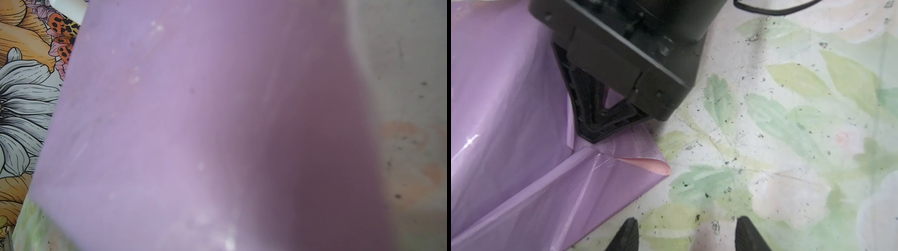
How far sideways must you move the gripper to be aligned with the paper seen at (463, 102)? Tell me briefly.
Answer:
It comes to 10.7 cm to the left.
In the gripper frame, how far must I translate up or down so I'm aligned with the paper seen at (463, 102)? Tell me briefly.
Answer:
A correction of 4.0 cm up.
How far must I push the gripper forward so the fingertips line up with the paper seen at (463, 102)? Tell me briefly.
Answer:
3.7 cm or so.
